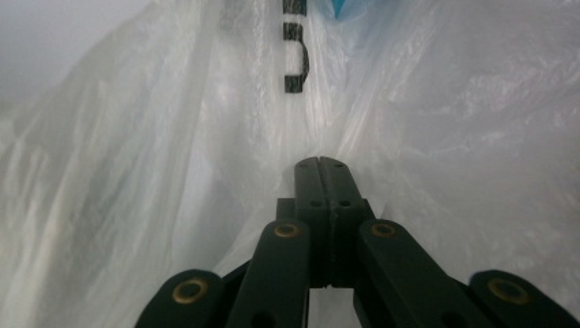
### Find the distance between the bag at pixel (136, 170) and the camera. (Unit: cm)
12.3

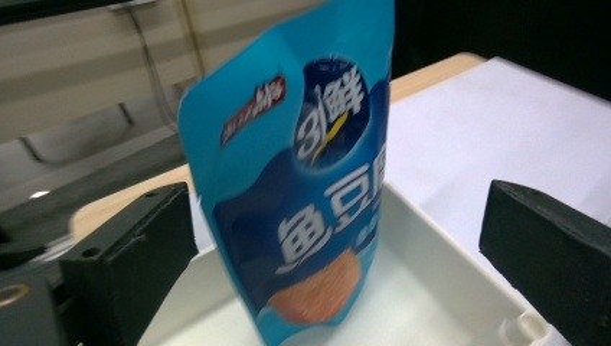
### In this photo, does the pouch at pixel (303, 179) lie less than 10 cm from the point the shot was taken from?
No

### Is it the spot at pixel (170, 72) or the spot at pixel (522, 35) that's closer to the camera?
spot at pixel (522, 35)

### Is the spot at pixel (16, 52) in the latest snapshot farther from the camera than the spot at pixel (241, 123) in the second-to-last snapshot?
Yes

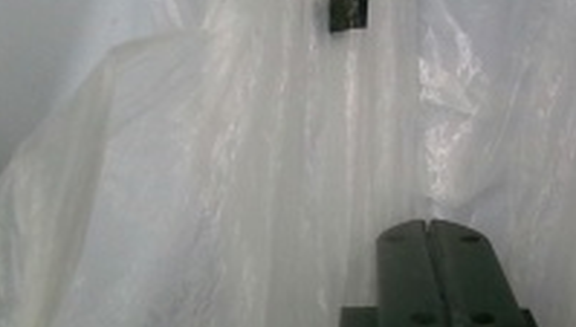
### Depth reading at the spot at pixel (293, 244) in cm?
11.4

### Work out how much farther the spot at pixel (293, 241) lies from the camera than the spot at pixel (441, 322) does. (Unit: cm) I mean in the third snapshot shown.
3.7

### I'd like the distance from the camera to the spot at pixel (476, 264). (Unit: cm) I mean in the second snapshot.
24.5

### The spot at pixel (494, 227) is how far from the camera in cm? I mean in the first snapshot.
11.5

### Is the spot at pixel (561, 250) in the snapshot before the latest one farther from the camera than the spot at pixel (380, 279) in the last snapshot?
No

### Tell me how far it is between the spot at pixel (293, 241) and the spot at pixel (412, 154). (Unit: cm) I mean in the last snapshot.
2.7

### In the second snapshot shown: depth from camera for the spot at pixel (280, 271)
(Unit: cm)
19.0

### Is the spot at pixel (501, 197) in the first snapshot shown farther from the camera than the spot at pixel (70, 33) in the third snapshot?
No

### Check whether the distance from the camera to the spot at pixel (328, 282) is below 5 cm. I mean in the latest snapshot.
No

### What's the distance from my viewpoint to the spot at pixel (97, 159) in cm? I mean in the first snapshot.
12.4

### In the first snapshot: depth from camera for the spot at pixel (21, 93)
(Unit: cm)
12.8

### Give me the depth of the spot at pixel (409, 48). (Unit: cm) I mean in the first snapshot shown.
13.3

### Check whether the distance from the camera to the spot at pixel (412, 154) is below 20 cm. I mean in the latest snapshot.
Yes

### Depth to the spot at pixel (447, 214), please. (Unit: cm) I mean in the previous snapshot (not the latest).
37.5

